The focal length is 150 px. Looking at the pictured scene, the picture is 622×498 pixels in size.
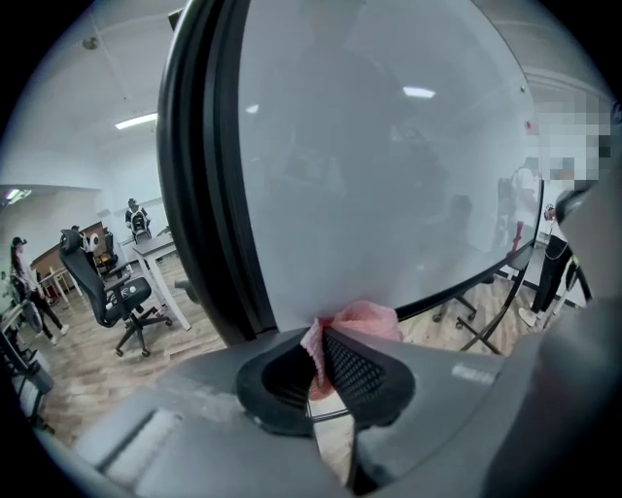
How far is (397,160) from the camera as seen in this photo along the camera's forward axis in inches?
3.28

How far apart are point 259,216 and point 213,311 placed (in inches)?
3.32

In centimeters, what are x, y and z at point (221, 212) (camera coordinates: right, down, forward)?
(-5.6, -2.4, 7.8)

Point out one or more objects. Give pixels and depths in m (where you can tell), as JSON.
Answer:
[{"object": "whiteboard", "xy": [389, 164], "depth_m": 0.084}, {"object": "pink cloth", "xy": [362, 318]}]

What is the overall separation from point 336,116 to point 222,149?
0.255 feet

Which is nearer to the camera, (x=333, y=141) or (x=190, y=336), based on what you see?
(x=333, y=141)

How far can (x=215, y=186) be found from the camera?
77mm

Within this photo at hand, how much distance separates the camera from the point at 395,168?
8.5cm

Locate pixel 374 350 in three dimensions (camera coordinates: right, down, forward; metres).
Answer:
(0.031, 0.050, 0.063)

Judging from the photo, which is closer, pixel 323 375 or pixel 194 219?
pixel 194 219

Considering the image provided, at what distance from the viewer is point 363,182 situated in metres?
0.085

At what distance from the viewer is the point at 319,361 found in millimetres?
96

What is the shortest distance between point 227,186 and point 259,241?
3.9 cm

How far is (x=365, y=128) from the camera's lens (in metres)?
0.073

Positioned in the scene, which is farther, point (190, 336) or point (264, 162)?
point (190, 336)

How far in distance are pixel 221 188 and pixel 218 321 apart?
4.02 inches

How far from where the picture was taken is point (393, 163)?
3.30 inches

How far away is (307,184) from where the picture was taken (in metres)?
0.080
